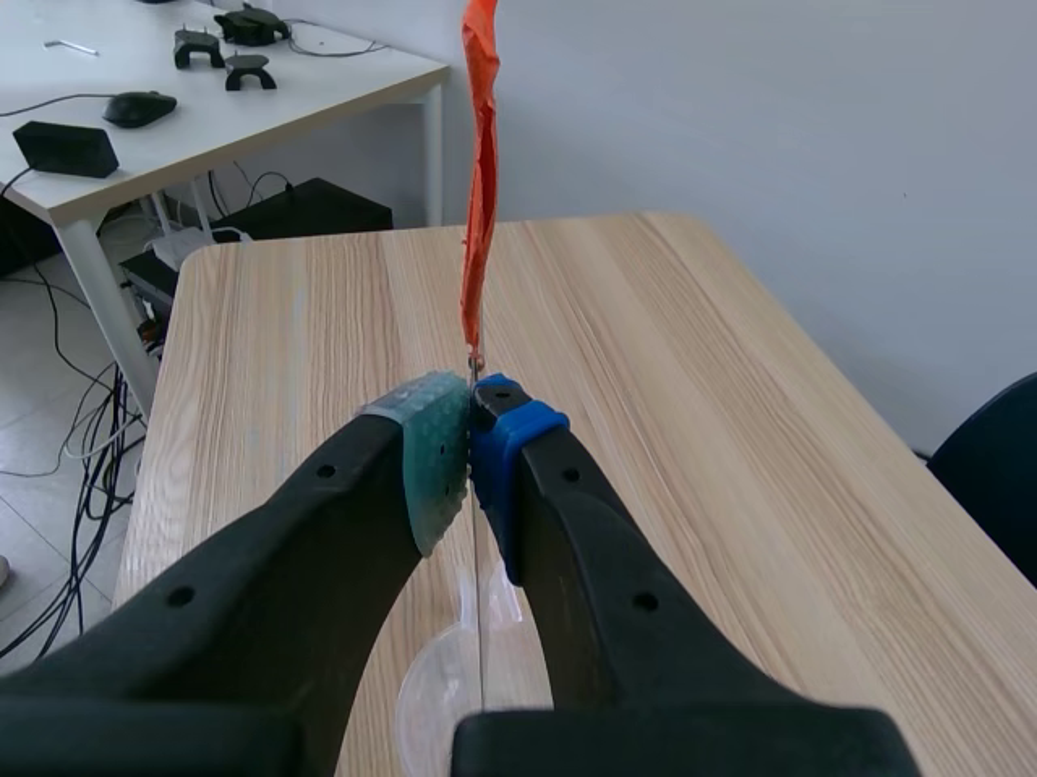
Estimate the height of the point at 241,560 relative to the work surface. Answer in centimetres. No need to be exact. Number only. 32
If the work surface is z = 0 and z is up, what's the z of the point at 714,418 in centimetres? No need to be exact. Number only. 0
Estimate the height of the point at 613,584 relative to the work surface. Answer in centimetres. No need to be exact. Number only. 32
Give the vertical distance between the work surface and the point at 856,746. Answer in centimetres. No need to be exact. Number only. 33
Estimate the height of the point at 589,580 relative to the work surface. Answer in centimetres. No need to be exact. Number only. 32
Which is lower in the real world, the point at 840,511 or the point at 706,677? point at 840,511
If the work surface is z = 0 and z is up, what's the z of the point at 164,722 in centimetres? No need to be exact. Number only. 33
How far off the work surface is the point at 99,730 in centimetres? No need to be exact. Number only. 33
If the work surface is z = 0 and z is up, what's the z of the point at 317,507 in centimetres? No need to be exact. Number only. 31
